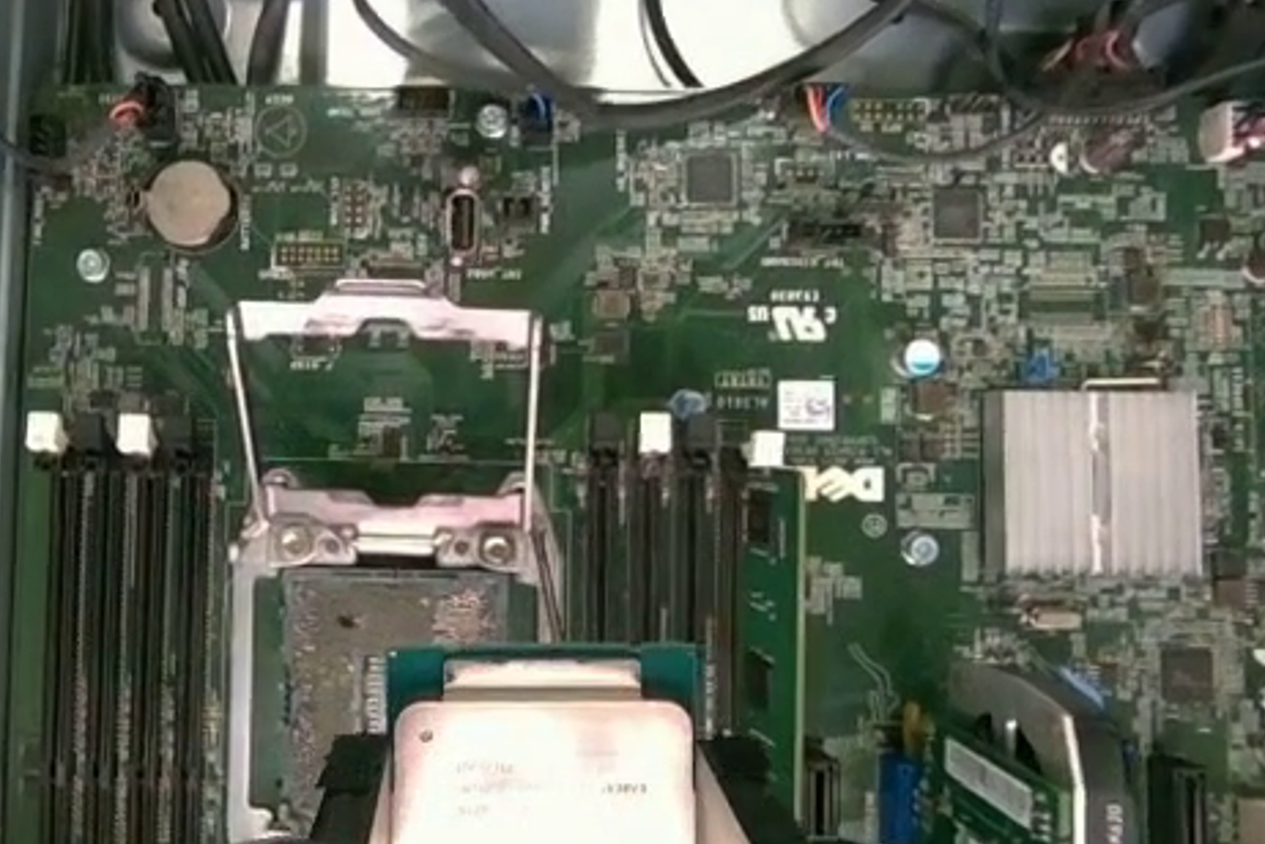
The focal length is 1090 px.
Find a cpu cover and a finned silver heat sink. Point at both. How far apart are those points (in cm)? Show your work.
Cpu cover: at (329, 319), depth ≈ 25.5 cm
Finned silver heat sink: at (1099, 483), depth ≈ 24.0 cm
Gap across the image ≈ 17.7 cm
Depth gap = 25.5 − 24.0 = 1.5 cm
Distance = √(gap across the image² + depth gap²) = √(17.7² + 1.5²) = 17.8 cm
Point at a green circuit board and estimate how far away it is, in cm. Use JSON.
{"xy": [902, 278], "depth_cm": 25.4}
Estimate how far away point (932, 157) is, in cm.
24.9
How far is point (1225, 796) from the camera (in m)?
0.244
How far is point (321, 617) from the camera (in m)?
0.248
